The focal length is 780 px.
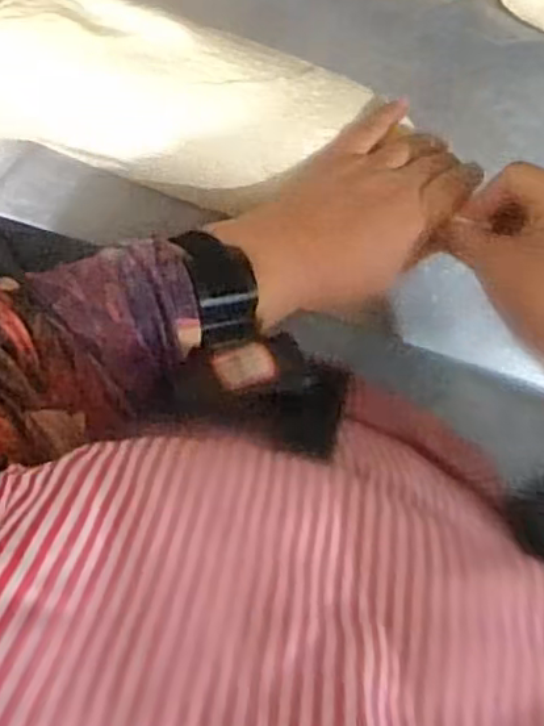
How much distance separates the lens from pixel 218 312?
1.340 ft

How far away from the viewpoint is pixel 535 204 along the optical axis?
0.418 meters

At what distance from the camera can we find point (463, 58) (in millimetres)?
535

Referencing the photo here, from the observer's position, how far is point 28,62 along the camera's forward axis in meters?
0.428

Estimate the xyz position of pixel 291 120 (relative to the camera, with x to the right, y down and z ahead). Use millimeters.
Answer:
(12, -145, 451)

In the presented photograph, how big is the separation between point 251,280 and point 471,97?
0.801ft

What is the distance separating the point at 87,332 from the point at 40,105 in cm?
16.4

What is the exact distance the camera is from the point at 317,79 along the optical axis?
46.3 cm

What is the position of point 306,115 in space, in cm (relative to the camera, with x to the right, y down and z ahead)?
(2.2, -14.9, 45.5)

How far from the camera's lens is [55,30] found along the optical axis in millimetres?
419

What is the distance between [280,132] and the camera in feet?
1.482

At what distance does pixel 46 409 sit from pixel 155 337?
62 mm

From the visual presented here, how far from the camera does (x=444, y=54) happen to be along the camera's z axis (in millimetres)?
536

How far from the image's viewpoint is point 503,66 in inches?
20.95

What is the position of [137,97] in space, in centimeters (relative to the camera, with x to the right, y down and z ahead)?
(-8.0, -15.7, 43.9)
